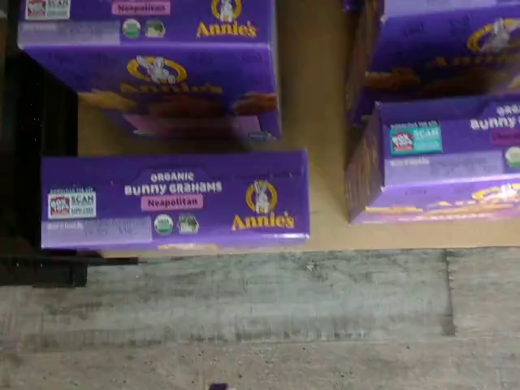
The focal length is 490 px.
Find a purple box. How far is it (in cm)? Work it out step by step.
Position in the image: (183, 68)
Opposite edges: (49, 69), (276, 69)
Size in the image = 276 - 49 = 227 px
Physical size: about 13.5 cm
Depth = focal length * physical size / size in the image = 490 * 13.5 / 227 = 29.1 cm
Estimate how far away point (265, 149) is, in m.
0.453
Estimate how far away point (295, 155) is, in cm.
24.8
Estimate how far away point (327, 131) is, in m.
0.452
